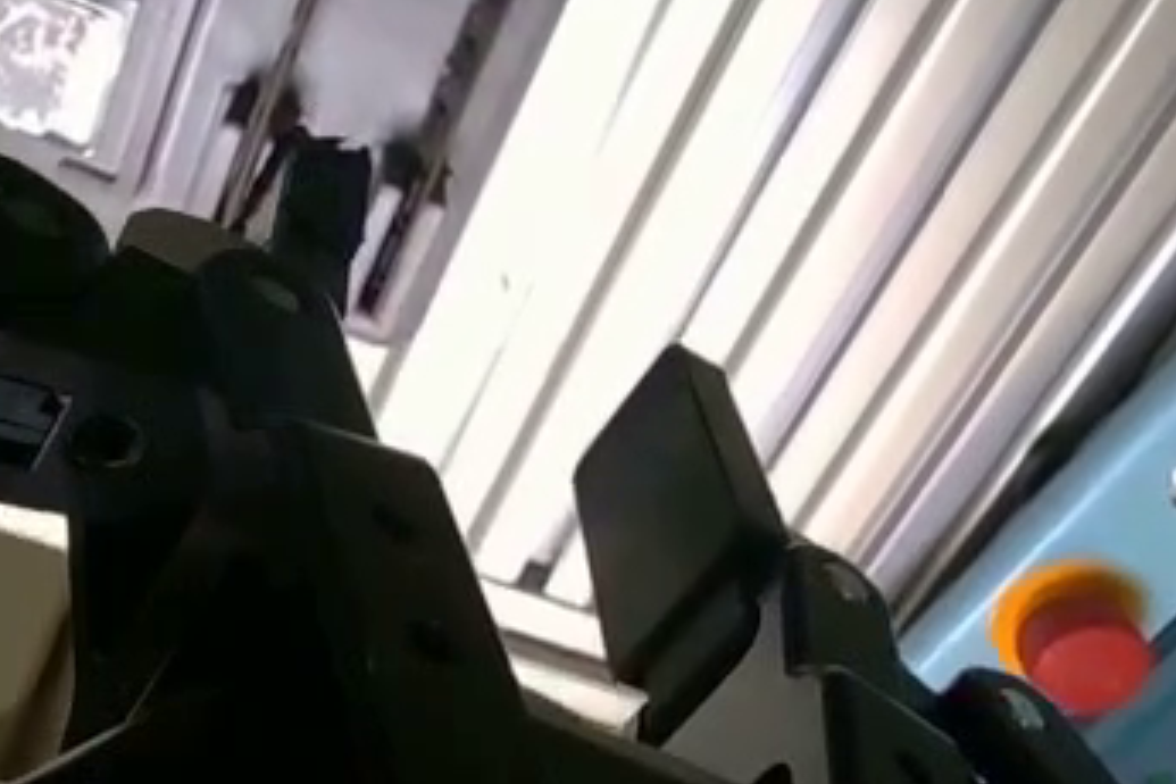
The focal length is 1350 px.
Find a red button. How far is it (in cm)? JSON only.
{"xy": [1085, 649], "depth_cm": 31.6}
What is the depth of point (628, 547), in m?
0.137
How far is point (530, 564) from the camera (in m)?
0.372
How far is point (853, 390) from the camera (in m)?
0.343
